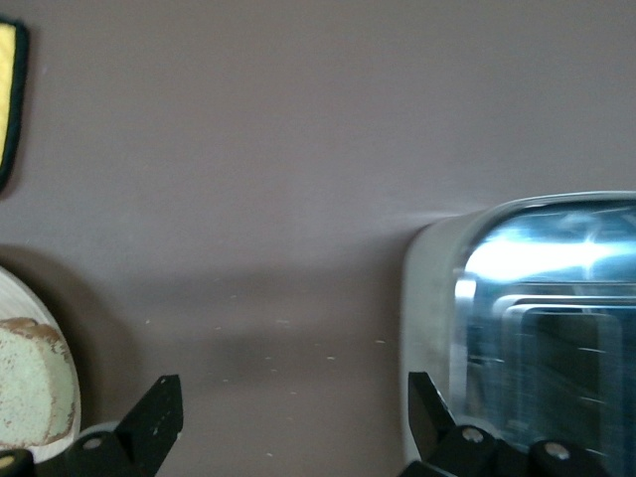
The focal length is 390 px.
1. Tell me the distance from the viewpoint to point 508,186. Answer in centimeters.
35.2 cm
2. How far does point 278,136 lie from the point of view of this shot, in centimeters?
36.8 cm
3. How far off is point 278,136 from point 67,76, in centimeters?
22.6 cm
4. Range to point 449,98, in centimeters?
35.7 cm
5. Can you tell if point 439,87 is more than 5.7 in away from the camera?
yes
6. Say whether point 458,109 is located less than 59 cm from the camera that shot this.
yes
